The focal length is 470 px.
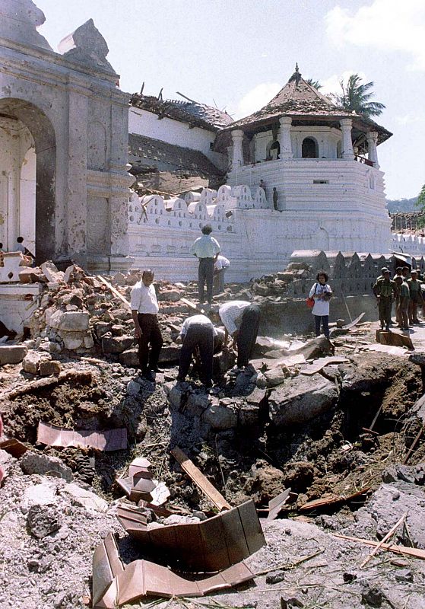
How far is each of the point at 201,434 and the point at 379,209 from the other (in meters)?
20.2

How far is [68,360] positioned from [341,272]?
9863 mm

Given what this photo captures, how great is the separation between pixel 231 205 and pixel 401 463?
13.6 metres

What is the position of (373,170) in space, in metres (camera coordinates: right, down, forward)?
(7.84, -6.49, 23.03)

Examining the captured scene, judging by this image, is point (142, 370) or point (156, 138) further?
point (156, 138)

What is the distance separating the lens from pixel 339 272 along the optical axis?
565 inches

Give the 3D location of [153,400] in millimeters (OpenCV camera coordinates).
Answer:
(-783, 1277, 6336)

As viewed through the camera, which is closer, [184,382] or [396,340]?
[184,382]

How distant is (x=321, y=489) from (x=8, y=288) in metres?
6.07

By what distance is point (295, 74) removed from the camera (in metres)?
24.4

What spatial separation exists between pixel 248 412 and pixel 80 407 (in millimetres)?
2126

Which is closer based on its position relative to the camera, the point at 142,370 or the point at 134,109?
the point at 142,370

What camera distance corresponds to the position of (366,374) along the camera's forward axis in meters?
6.80

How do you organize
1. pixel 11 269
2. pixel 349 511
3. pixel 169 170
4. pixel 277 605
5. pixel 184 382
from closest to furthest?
1. pixel 277 605
2. pixel 349 511
3. pixel 184 382
4. pixel 11 269
5. pixel 169 170

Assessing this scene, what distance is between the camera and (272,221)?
19406mm

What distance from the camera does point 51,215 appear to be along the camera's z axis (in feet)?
30.1

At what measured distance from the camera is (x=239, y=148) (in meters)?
22.7

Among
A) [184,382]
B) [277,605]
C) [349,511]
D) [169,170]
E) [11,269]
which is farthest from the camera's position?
[169,170]

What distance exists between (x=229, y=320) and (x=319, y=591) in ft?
14.1

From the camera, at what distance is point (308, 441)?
20.0 feet

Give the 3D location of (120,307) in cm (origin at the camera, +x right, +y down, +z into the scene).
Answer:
(-151, 4, 775)

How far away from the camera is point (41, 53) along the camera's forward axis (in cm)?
877

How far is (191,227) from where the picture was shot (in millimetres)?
14195
